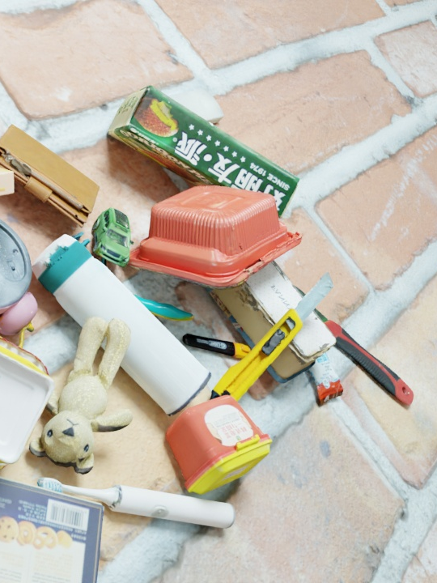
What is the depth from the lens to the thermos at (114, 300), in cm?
80.7
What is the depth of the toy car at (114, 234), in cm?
87.6
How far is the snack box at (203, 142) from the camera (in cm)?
97.8
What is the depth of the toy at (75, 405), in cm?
73.2
